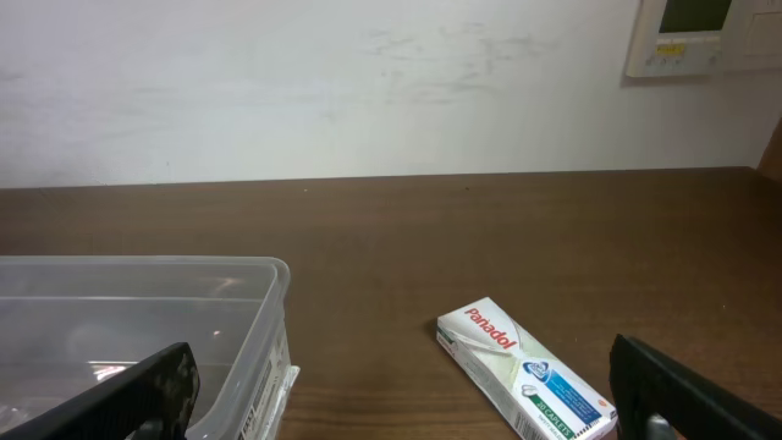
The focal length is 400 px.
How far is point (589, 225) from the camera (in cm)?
47.8
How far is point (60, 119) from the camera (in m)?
0.591
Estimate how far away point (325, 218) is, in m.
0.519
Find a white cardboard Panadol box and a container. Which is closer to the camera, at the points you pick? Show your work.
White cardboard Panadol box: at (550, 405), depth ≈ 23.7 cm
Container: at (95, 311), depth ≈ 29.2 cm
Compare the depths: 23.7 < 29.2
Answer: white cardboard Panadol box
